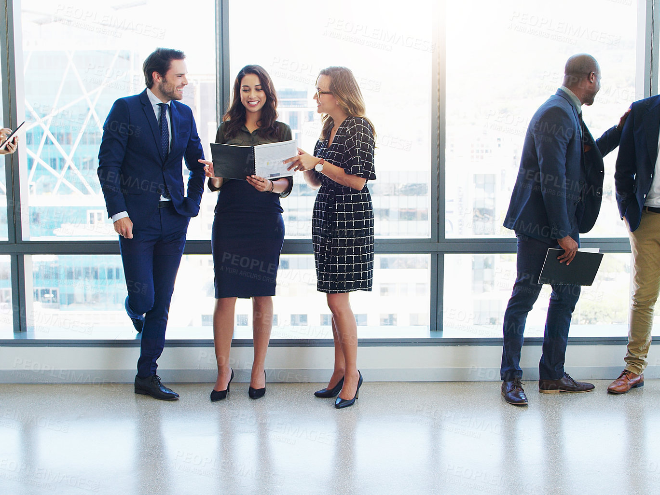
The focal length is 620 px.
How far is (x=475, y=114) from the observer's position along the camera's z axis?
3.37m

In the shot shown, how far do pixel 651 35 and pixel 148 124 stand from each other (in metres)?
2.63

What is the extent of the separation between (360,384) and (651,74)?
225cm

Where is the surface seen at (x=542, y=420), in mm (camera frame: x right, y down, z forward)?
(967, 787, 2834)

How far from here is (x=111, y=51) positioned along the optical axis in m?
3.32

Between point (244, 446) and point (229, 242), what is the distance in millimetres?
969

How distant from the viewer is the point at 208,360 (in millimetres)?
3377

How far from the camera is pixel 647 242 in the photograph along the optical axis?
3079 millimetres

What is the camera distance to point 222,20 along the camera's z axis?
10.8 feet

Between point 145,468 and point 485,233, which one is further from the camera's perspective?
point 485,233

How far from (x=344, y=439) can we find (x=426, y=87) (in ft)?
6.16

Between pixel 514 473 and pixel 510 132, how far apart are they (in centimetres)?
183

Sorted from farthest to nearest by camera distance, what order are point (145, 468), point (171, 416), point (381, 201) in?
point (381, 201) → point (171, 416) → point (145, 468)

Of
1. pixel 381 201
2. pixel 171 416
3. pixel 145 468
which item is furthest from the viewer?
pixel 381 201

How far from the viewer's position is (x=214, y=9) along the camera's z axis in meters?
3.31

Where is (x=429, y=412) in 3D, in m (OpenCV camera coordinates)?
(0.47, 0.78, 2.94)

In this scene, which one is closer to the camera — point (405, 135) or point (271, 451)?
point (271, 451)

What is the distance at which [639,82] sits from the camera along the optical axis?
3.37 m

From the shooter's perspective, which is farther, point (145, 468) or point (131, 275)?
point (131, 275)

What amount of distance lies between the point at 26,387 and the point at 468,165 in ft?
8.68

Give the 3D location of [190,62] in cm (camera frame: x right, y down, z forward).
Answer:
(-75, -99, 334)

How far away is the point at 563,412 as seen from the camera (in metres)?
2.92

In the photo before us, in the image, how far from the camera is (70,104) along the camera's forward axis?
3.36 metres
